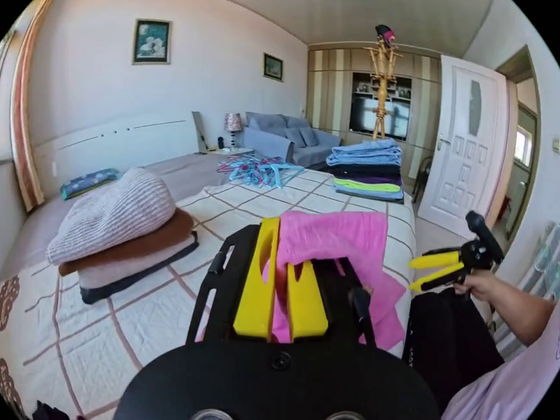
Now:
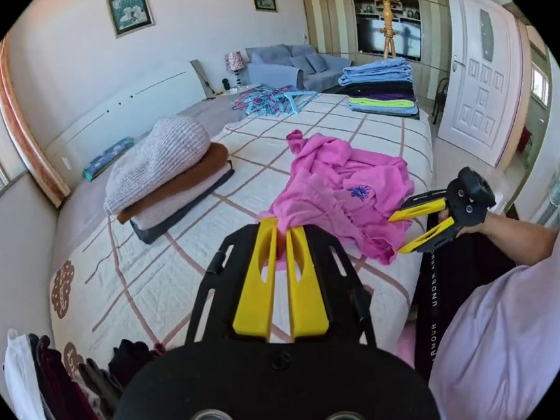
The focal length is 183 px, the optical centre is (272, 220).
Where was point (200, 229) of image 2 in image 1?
[143, 307]
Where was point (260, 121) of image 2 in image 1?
[241, 190]
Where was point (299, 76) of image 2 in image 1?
[290, 149]
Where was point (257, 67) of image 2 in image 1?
[253, 132]
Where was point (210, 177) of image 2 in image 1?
[168, 249]
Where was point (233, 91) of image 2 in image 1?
[225, 152]
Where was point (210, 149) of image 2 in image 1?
[173, 217]
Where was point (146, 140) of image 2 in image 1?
[110, 188]
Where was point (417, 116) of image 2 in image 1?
[402, 201]
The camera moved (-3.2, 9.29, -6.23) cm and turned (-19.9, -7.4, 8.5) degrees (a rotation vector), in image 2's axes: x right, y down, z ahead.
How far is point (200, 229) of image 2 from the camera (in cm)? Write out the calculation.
In image 1: (143, 307)
Lens distortion: too large to triangulate
Estimated depth ≈ 53.7 cm
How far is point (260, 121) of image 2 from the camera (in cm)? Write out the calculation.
In image 1: (241, 190)
Lens distortion: too large to triangulate
Estimated depth ≈ 106.7 cm
